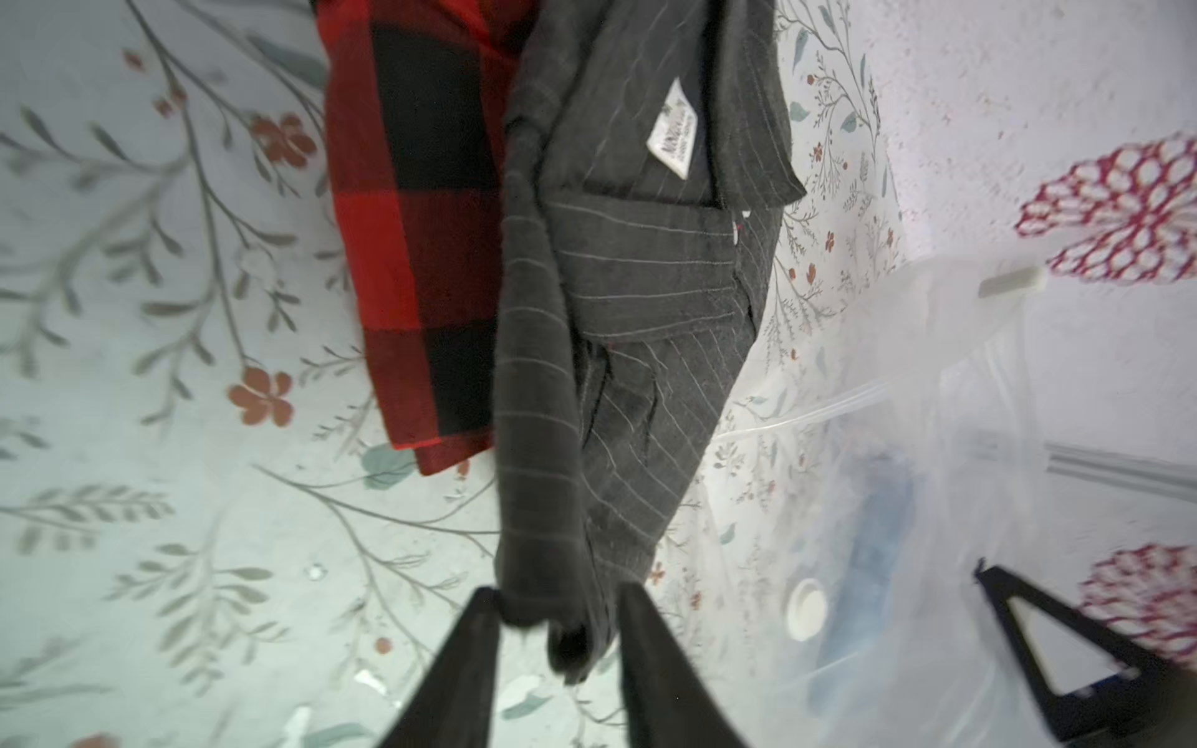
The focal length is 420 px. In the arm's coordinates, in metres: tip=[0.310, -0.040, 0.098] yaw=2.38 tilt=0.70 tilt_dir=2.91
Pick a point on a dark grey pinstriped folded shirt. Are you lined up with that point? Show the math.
Dark grey pinstriped folded shirt: pixel (623, 292)
Going straight down, the gripper lands at: (438, 482)
Error right in the picture ≈ 0.065 m
Error up in the picture ≈ 0.069 m
Picture right, in the arm's axes = (cos(yaw), sin(yaw)) = (cos(2.38), sin(2.38)) = (-0.724, 0.690)
Picture up, in the arm's axes = (-sin(yaw), cos(yaw)) = (-0.690, -0.724)
Move = error right * picture right + error up * picture up = 0.065 * (-0.724, 0.690) + 0.069 * (-0.690, -0.724) = (-0.095, -0.005) m
Target = tip + move = (0.310, -0.040) + (-0.095, -0.005) = (0.215, -0.045) m
Distance to move = sqrt((-0.095)^2 + (-0.005)^2) = 0.095 m
Lined up (within 0.02 m)? 0.095 >= 0.02, so no
